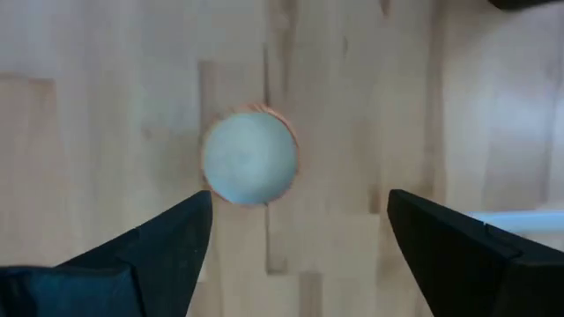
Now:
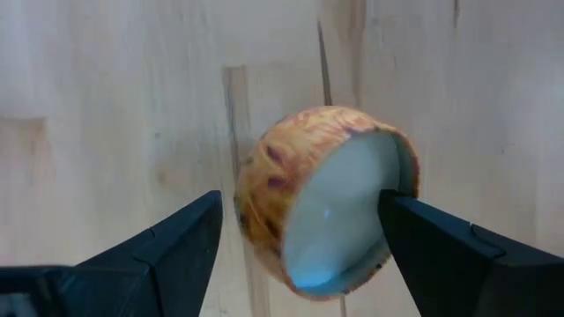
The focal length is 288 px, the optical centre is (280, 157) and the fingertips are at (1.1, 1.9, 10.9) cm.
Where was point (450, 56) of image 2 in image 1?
[341, 73]
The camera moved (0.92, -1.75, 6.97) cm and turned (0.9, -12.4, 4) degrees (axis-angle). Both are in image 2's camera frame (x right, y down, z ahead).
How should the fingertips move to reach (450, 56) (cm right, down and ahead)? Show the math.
Match in image 1: (341, 73)
Lens distortion: small
With the camera's turn undone = (341, 73) rotated by (-0.9, 12.4, -4) degrees = (403, 66)
Shift in x = 403 - 450 = -47 px
Pixels from centre = 403 - 280 = 123 px
Depth = (focal length * move right - pixels from centre * move ahead) / shift = (288 * 0.92 - 123 * 6.97) / (-47) = (264.96 - 857.31) / (-47) = -592.35 / (-47) = 12.6 cm
Right of the camera ≈ 7.6 cm
Down from the camera ≈ -4.5 cm
From the fingertips = (right, down, depth) - fingertips = (7.6, -4.5, 12.6) - (1.1, 1.9, 10.9) = (6.5, -6.4, 1.7) cm
Would the fingertips close on that exact spot? no
